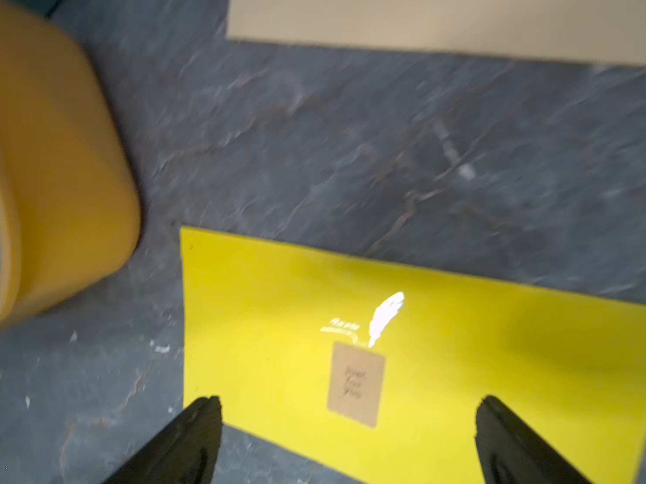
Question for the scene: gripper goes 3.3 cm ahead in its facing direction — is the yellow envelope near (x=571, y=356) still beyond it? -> No
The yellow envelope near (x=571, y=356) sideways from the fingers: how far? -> 83 mm right.
